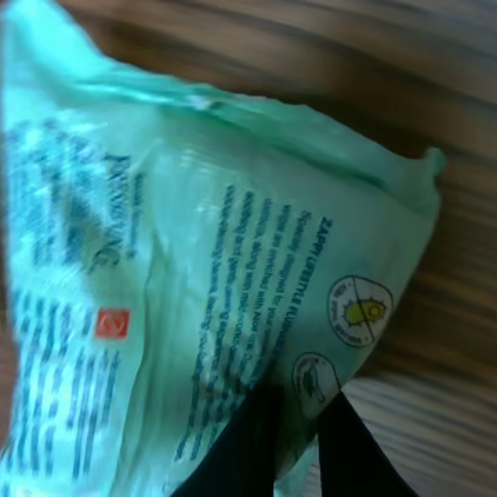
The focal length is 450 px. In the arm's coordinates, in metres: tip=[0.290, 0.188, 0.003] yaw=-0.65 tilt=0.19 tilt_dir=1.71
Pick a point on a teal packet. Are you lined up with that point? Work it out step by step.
Teal packet: at (218, 222)
Going straight down, the gripper lands at: (301, 411)
Error right in the image ≈ -0.017 m
Error up in the image ≈ 0.039 m
Image right, in the arm's axes = (cos(yaw), sin(yaw)) = (cos(-0.65), sin(-0.65)) = (0.796, -0.605)
Image up, in the arm's axes = (-sin(yaw), cos(yaw)) = (0.605, 0.796)
Move = error right * image right + error up * image up = -0.017 * (0.796, -0.605) + 0.039 * (0.605, 0.796) = (0.010, 0.041) m
Target = tip + move = (0.290, 0.188) + (0.010, 0.041) = (0.300, 0.229) m
Distance to move = sqrt(0.010^2 + 0.041^2) = 0.042 m
Lined up (within 0.02 m)? 0.042 >= 0.02, so no
